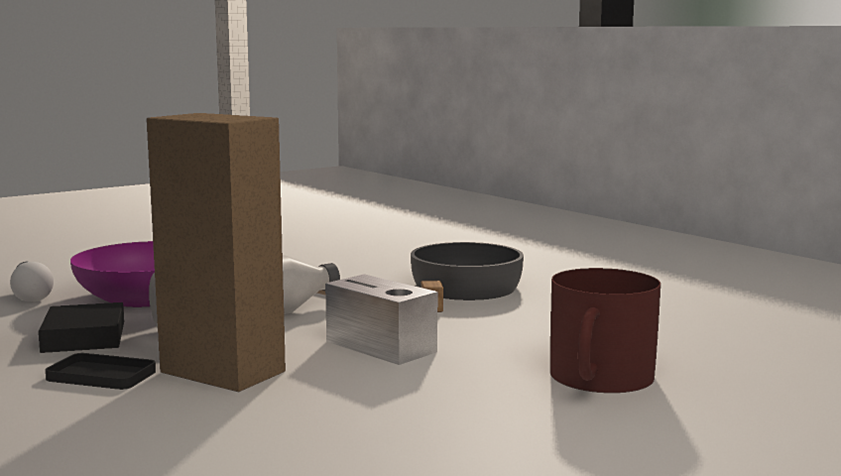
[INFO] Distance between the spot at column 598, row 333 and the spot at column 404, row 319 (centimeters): 18.2
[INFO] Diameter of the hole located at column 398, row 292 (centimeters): 2.6
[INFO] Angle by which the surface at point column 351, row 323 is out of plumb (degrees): 0
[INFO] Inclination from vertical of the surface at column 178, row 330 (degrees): 0
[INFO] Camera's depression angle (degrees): 12
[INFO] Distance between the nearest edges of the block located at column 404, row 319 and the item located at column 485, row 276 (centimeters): 14.2
